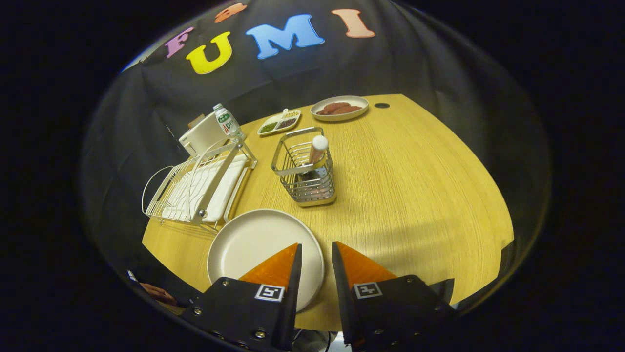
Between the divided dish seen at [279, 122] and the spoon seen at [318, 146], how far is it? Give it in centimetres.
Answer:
Best guess: 48.4 centimetres.
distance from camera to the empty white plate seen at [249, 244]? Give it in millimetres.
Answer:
Its depth is about 229 millimetres.
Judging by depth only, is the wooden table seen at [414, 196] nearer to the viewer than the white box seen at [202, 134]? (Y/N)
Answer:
Y
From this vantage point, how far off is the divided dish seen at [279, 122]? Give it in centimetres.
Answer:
Somewhere near 54.5 centimetres.
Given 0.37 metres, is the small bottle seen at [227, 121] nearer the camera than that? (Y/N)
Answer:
N
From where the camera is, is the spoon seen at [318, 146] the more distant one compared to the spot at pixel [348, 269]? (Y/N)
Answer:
Y
